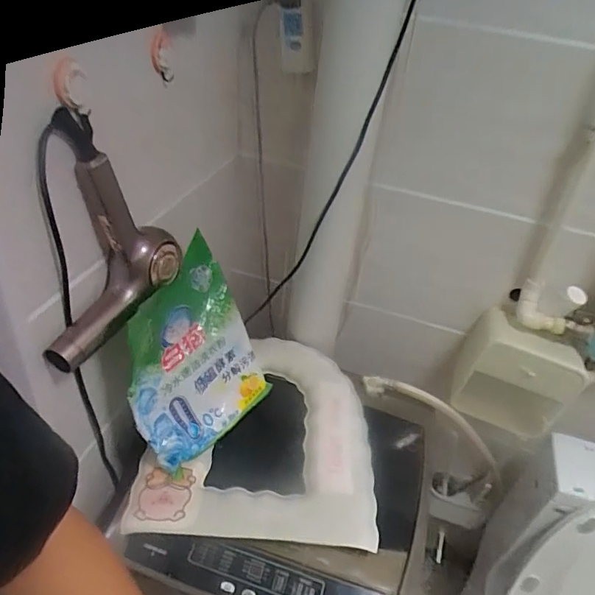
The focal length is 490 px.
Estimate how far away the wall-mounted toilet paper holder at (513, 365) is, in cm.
98.7
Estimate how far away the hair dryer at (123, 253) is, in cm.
56.7
